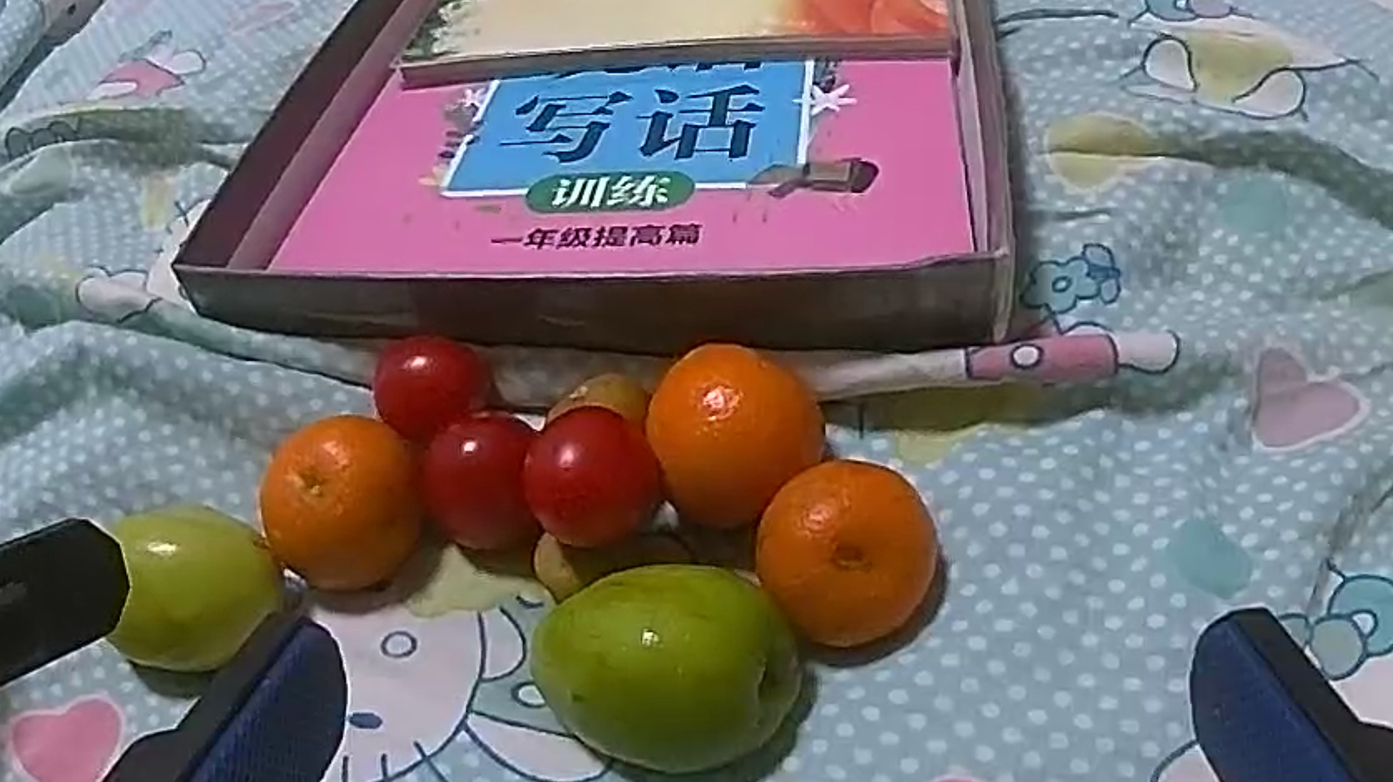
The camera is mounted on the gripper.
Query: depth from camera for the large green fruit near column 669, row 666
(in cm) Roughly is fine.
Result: It's 18 centimeters away.
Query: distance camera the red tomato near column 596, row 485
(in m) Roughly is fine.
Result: Around 0.20 meters.
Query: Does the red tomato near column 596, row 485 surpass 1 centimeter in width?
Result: yes
